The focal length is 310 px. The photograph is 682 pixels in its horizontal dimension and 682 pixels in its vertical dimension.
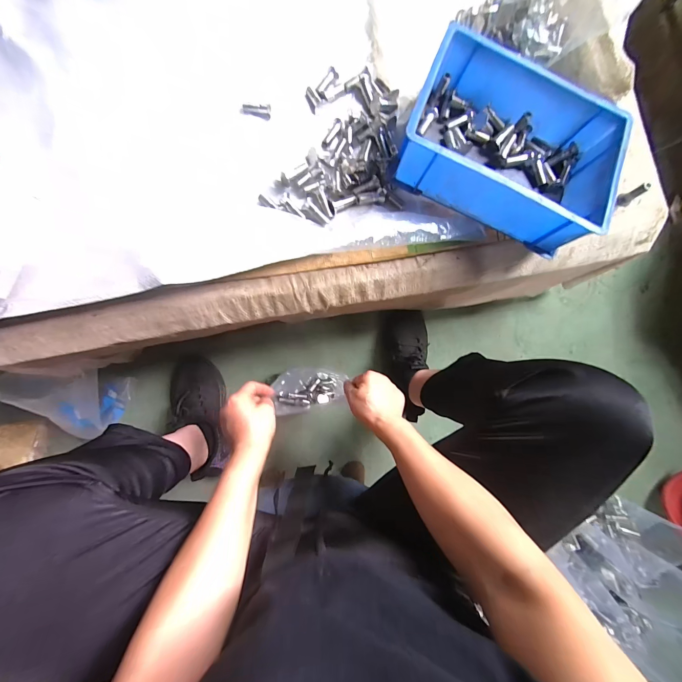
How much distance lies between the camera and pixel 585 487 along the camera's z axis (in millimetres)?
300

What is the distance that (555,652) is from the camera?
20.4cm

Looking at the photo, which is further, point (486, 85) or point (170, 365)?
point (170, 365)

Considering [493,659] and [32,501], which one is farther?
[32,501]

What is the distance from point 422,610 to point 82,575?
28.2 cm

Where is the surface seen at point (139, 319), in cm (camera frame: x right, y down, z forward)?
(-24.5, -2.6, 37.4)

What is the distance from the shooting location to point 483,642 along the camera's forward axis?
21.3cm

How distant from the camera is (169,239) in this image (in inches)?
13.49

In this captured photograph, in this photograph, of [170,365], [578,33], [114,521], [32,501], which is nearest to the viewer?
[32,501]

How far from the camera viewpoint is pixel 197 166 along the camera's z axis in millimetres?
359

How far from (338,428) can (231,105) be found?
22.50 inches

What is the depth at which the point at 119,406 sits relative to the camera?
0.621 meters

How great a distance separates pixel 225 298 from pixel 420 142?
275mm

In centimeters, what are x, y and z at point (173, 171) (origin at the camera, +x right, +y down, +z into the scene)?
(-19.2, -19.4, 35.2)

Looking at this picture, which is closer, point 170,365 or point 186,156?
point 186,156

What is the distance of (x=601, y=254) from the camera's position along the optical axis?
44.3 cm

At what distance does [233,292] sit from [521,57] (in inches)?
17.47

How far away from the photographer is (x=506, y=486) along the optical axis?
1.147 ft

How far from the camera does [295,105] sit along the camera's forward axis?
38.4 cm

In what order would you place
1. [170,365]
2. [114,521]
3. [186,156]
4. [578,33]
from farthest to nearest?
[170,365], [578,33], [186,156], [114,521]

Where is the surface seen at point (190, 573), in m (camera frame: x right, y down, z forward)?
(-0.137, 0.212, 0.281)

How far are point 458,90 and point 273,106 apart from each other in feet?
0.766

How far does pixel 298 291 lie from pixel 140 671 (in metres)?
0.354
